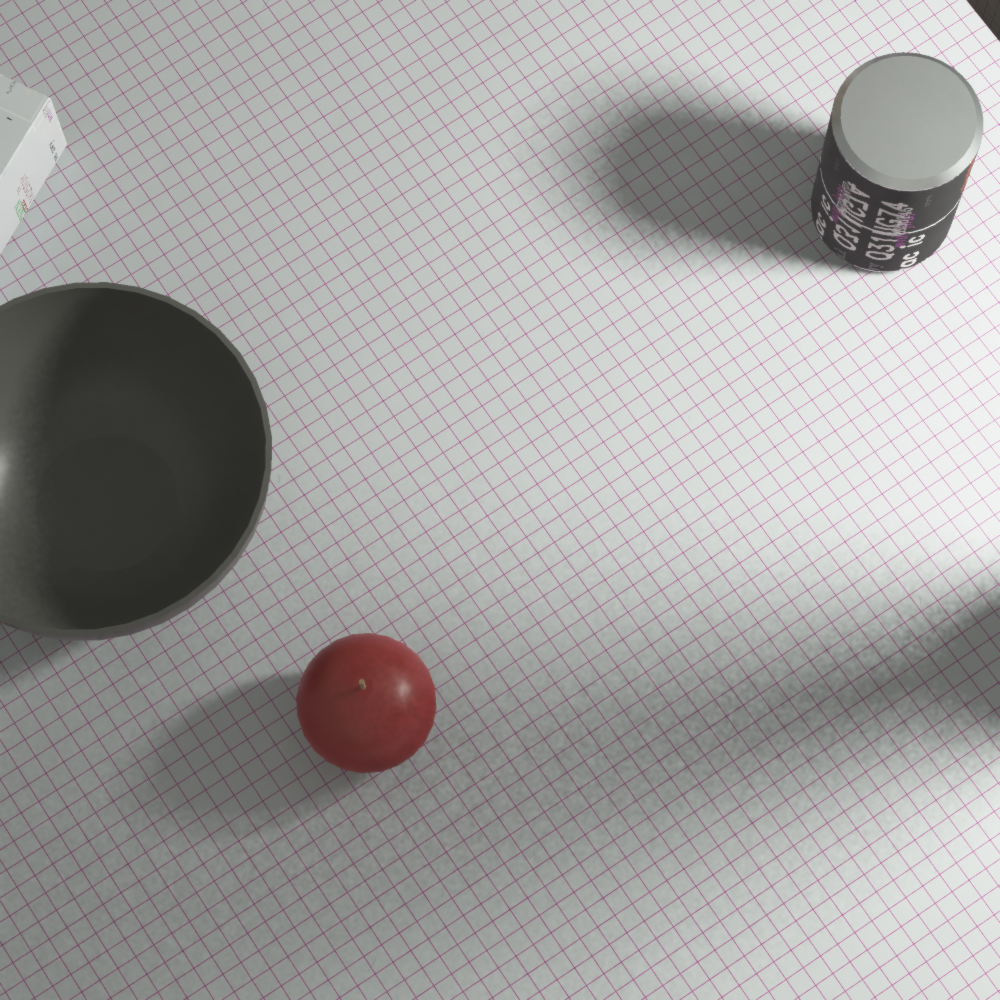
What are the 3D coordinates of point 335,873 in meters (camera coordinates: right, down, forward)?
(-0.080, 0.181, 1.355)

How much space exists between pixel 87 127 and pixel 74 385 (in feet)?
0.50

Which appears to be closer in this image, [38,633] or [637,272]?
[38,633]

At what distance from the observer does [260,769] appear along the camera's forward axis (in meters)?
1.37

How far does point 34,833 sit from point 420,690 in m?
0.20

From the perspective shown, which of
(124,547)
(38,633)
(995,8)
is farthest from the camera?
(995,8)

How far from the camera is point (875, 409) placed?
1.43 meters

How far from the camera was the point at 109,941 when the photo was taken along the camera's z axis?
4.415 feet

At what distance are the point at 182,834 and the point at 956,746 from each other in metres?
0.38

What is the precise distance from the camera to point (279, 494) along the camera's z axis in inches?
55.72

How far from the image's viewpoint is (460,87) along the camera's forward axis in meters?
1.49

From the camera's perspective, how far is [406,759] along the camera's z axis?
1.34m

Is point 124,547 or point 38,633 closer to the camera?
point 38,633

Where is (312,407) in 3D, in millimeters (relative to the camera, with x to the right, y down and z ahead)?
(-96, -47, 1430)

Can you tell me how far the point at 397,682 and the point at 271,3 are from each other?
40.2 centimetres

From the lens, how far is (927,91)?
1.36m

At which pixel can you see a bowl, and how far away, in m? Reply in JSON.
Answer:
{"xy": [121, 460], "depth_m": 1.417}

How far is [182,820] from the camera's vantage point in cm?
136.4
